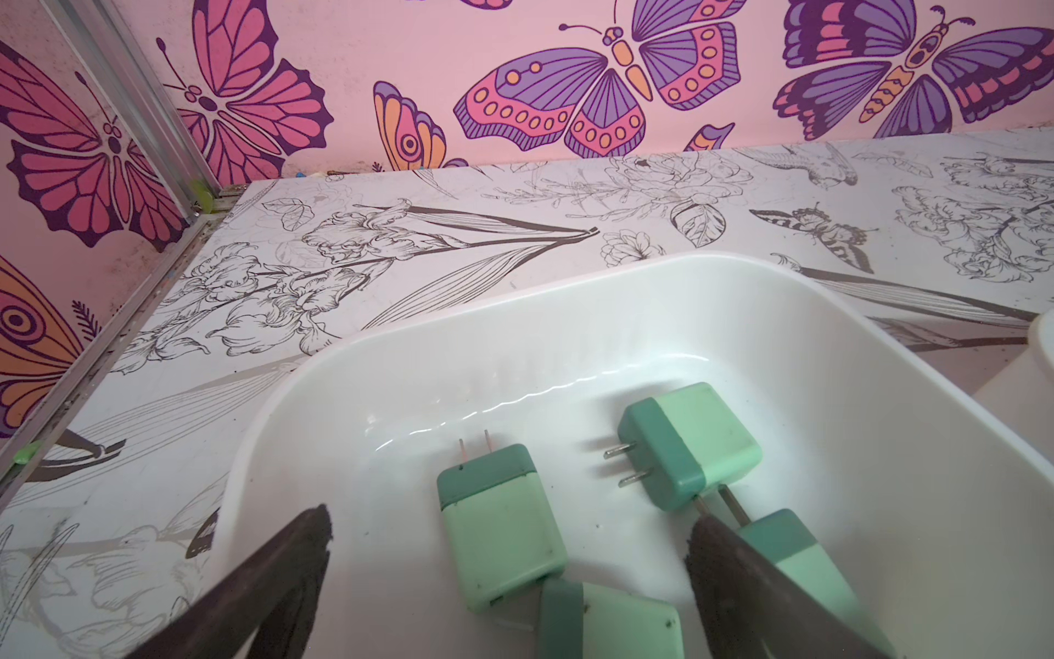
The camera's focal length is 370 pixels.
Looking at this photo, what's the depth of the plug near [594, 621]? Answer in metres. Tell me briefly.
Depth: 0.121 m.

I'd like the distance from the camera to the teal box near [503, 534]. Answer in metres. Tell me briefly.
0.140 m, roughly.

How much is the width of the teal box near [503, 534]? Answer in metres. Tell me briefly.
0.040 m wide.

